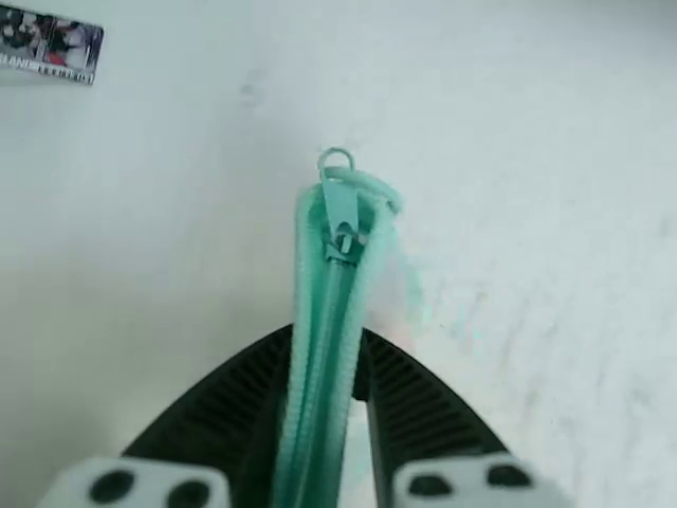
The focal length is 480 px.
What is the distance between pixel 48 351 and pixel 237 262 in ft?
0.475

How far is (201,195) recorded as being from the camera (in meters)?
0.343

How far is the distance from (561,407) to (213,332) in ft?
0.733

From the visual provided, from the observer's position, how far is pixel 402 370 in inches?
4.51

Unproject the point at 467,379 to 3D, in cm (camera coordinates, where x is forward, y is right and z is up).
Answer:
(29.4, 7.3, -7.7)

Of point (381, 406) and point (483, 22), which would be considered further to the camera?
point (483, 22)

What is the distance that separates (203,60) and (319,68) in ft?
0.299

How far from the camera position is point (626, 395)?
0.281m

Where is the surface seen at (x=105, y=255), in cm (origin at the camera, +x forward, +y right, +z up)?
(34.1, -17.3, -0.1)

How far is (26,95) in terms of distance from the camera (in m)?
0.377

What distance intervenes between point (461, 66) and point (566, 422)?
0.245 metres

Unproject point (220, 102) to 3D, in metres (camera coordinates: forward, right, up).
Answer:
(0.357, -0.095, 0.113)

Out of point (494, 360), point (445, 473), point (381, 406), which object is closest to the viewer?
point (445, 473)

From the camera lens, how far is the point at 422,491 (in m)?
0.076

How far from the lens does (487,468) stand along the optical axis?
0.079 meters

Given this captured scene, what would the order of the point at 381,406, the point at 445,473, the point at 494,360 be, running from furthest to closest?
the point at 494,360
the point at 381,406
the point at 445,473

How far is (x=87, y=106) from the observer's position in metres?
0.369

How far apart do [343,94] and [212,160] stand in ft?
0.350

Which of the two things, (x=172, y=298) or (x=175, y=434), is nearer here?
(x=175, y=434)

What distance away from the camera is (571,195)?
0.311 meters

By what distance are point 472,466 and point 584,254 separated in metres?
0.259

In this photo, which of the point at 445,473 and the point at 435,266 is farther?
the point at 435,266

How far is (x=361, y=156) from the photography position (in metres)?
0.335
